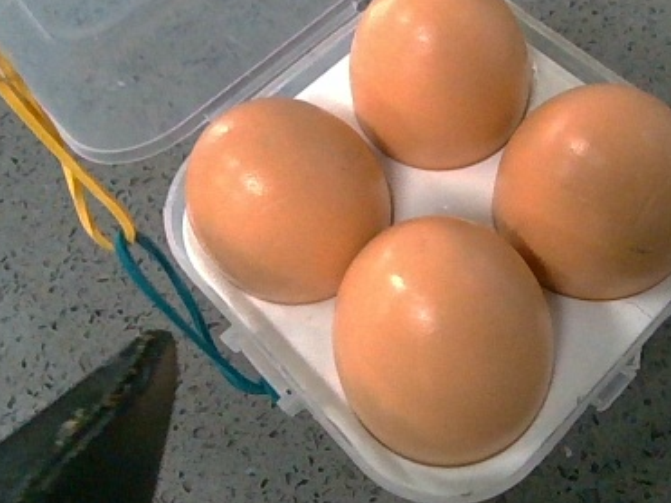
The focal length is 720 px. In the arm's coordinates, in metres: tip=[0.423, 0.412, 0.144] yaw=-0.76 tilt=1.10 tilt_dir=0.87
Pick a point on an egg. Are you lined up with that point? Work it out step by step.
Egg: pixel (286, 189)
Going straight down, the gripper lands at: (450, 406)
Error right in the picture ≈ -0.029 m
Error up in the picture ≈ 0.040 m
Picture right, in the arm's axes = (cos(yaw), sin(yaw)) = (cos(-0.76), sin(-0.76)) = (0.725, -0.689)
Picture up, in the arm's axes = (-sin(yaw), cos(yaw)) = (0.689, 0.725)
Move = error right × picture right + error up × picture up = -0.029 × (0.725, -0.689) + 0.040 × (0.689, 0.725) = (0.007, 0.049) m
Goal = tip + move = (0.423, 0.412) + (0.007, 0.049) = (0.430, 0.461) m
Length of the move = √(0.007² + 0.049²) = 0.049 m
Lined up (within 0.02 m)? 0.049 ≥ 0.02, so no
